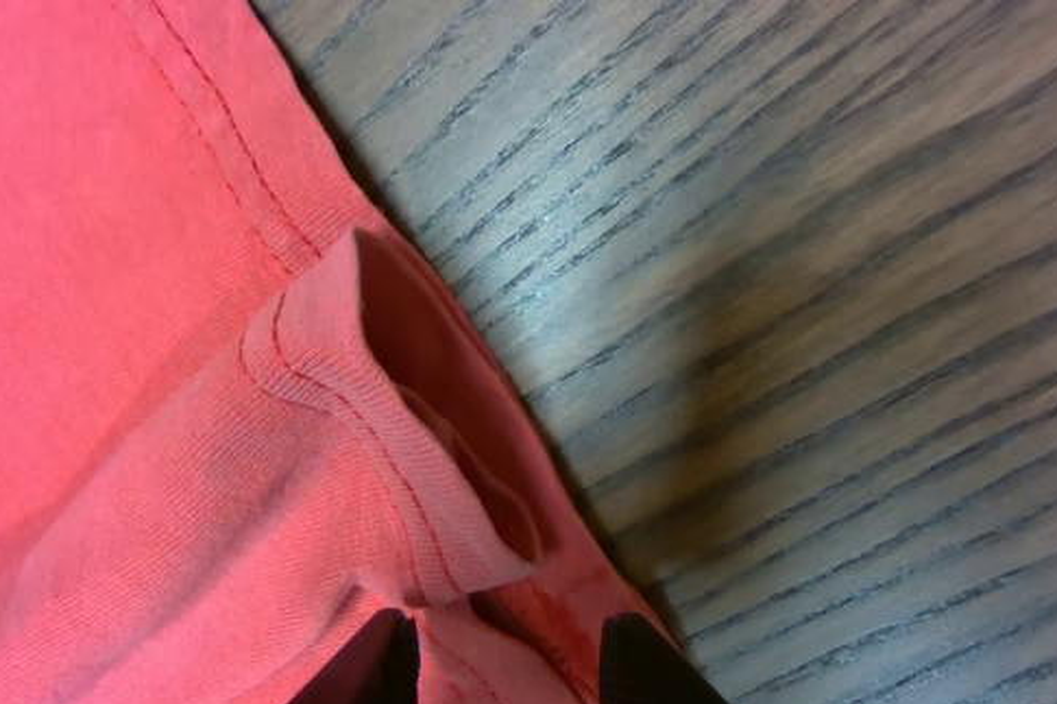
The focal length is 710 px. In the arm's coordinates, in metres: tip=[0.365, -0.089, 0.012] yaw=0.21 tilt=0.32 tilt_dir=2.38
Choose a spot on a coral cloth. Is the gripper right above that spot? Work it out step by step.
Coral cloth: pixel (179, 454)
Where the gripper would land: (523, 599)
Error right in the image: about -0.048 m
Error up in the image: about 0.024 m
Image right, in the arm's axes = (cos(yaw), sin(yaw)) = (cos(0.21), sin(0.21)) = (0.978, 0.208)
Image up, in the arm's axes = (-sin(yaw), cos(yaw)) = (-0.208, 0.978)
Move = error right * image right + error up * image up = -0.048 * (0.978, 0.208) + 0.024 * (-0.208, 0.978) = (-0.052, 0.013) m
Target = tip + move = (0.365, -0.089) + (-0.052, 0.013) = (0.313, -0.076) m
Length of the move = sqrt((-0.052)^2 + 0.013^2) = 0.054 m
Lined up (within 0.02 m)? 0.054 >= 0.02, so no
